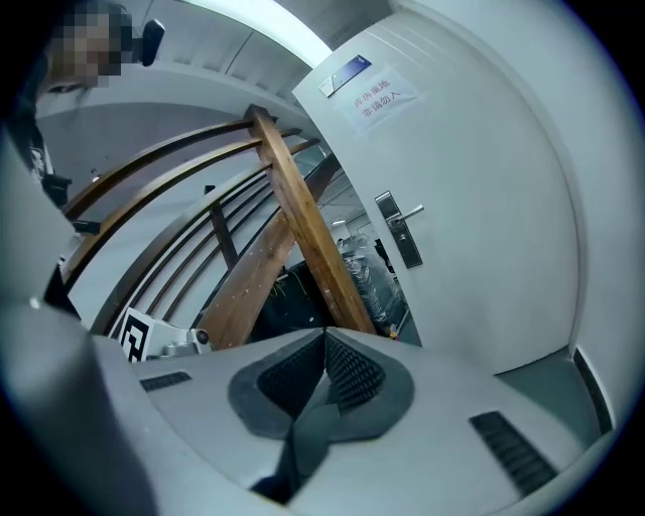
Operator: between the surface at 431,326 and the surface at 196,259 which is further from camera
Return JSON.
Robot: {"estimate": "surface at 196,259"}
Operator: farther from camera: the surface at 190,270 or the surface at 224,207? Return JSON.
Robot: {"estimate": "surface at 224,207"}
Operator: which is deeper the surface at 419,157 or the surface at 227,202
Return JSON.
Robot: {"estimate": "surface at 227,202"}
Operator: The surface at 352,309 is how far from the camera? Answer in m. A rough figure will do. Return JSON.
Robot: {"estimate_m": 0.9}
